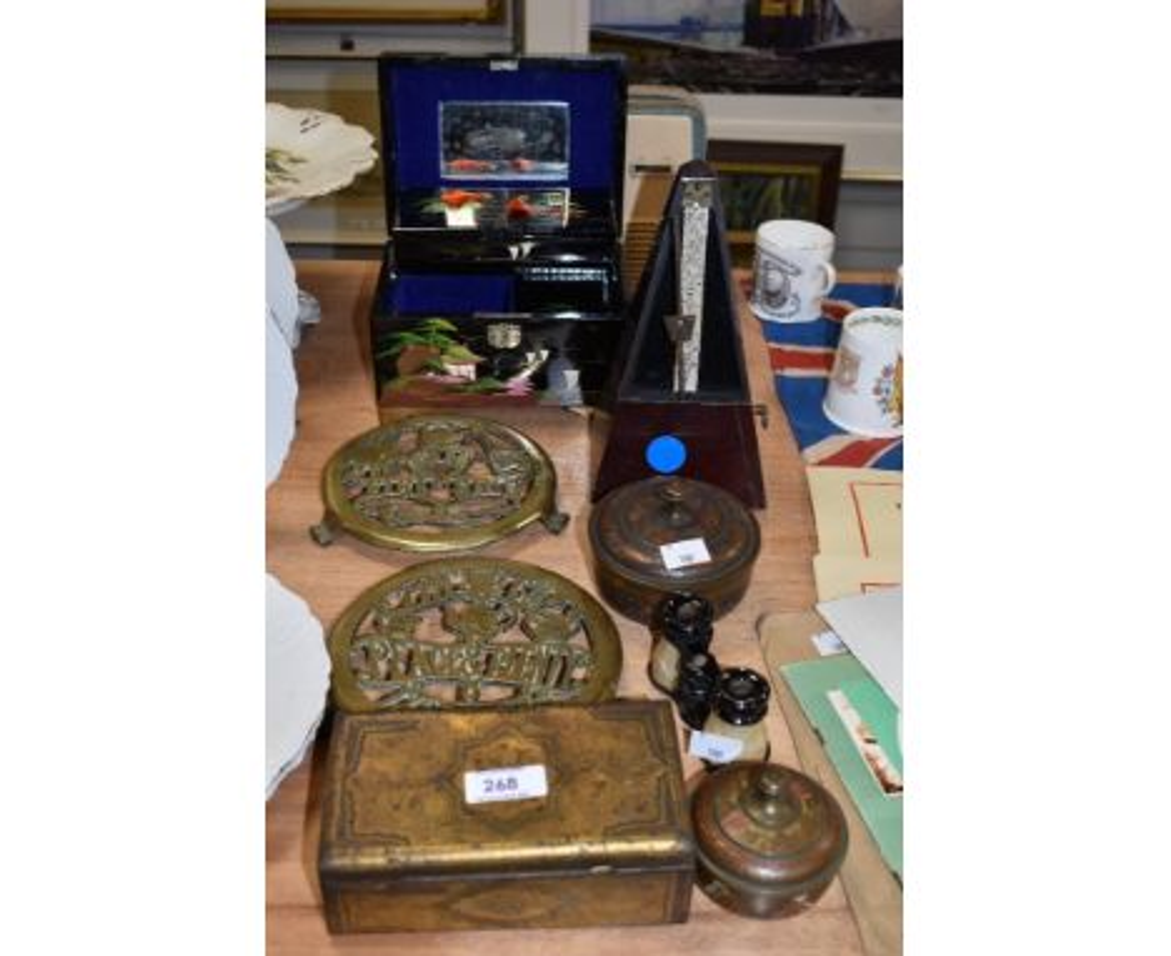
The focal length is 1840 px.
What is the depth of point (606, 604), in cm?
110.8
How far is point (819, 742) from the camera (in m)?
1.025
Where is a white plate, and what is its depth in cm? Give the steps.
Pixel: (291, 681)
Edges: (266, 799), (291, 591)
Size in pixels = √((291 − 266)² + (799 − 591)²) = 209 px
Actual size ≈ 11.4 cm
Depth = focal length × actual size / size in pixels = 1840 × 11.4 / 209 = 100.4 cm
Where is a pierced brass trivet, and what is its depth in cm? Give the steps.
Pixel: (474, 639)
Edges: (331, 644), (616, 636)
Size in pixels = √((616 − 331)² + (644 − 636)²) = 285 px
Actual size ≈ 16.5 cm
Depth = focal length × actual size / size in pixels = 1840 × 16.5 / 285 = 106.5 cm
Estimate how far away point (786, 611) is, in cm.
111.7
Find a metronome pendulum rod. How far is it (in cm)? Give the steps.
Pixel: (691, 281)
Edges: (684, 391), (696, 178)
Size in pixels = √((696 − 684)² + (391 − 178)²) = 213 px
Actual size ≈ 13.4 cm
Depth = focal length × actual size / size in pixels = 1840 × 13.4 / 213 = 115.8 cm
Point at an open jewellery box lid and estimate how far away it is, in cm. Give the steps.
Pixel: (504, 143)
Edges: (384, 138), (624, 148)
Size in pixels = √((624 − 384)² + (148 − 138)²) = 240 px
Actual size ≈ 17.6 cm
Depth = focal length × actual size / size in pixels = 1840 × 17.6 / 240 = 134.9 cm
